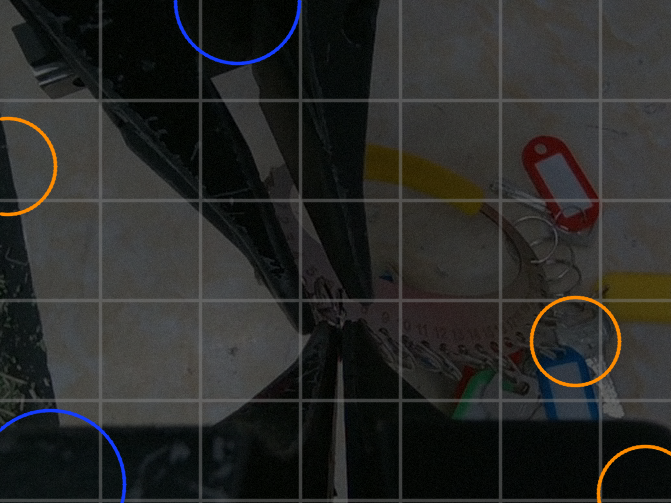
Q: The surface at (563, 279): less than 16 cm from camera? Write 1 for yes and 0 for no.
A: 0
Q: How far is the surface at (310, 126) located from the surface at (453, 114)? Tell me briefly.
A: ~15.3 cm
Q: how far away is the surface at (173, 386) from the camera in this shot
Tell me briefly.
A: Depth: 23.2 cm.
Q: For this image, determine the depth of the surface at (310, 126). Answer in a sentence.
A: It's 11.1 cm away.
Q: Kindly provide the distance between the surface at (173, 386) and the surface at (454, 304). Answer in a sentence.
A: They're about 13.3 cm apart.
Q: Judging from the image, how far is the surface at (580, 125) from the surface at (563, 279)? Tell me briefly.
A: About 7.6 cm.
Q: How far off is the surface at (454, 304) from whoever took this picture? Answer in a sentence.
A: It's 18.6 cm away.
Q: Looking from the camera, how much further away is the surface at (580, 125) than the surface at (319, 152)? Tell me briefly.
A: Approximately 12.6 cm.
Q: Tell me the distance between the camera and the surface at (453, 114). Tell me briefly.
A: Roughly 24.5 cm from the viewpoint.
